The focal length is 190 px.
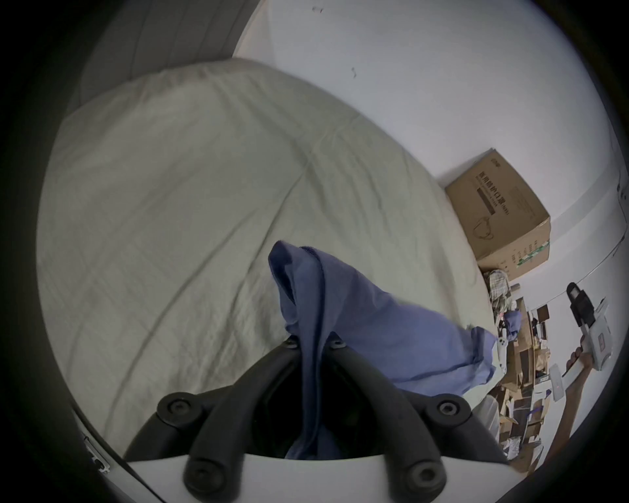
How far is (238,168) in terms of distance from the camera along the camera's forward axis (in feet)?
0.641

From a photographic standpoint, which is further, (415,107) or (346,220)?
(415,107)

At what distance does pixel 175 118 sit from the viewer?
0.191m

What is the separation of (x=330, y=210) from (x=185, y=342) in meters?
0.205

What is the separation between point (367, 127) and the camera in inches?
20.04

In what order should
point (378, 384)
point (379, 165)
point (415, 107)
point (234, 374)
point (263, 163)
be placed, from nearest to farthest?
point (378, 384), point (234, 374), point (263, 163), point (379, 165), point (415, 107)

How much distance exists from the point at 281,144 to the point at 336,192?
0.114m

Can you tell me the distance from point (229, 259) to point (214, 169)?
0.114 m

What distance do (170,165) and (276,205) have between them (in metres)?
0.141

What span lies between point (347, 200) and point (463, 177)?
124.7 cm

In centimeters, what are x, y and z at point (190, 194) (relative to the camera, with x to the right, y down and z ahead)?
(-12.6, -5.9, 15.6)

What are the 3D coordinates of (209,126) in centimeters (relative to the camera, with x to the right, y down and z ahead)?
(-16.0, -19.2, 21.0)

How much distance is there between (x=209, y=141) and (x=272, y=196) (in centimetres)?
12.9

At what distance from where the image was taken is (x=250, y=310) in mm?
138

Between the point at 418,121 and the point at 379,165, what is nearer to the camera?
the point at 379,165

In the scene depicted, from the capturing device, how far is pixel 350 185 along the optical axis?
274mm

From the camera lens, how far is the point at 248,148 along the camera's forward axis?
0.717ft

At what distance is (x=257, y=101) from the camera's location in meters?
0.305

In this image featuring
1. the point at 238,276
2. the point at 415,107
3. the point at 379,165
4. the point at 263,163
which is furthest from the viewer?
the point at 415,107

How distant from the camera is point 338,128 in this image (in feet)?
1.263

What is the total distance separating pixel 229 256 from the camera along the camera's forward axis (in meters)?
0.149

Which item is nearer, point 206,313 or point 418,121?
point 206,313

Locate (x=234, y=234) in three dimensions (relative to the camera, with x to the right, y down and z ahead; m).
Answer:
(-0.074, -0.016, 0.159)
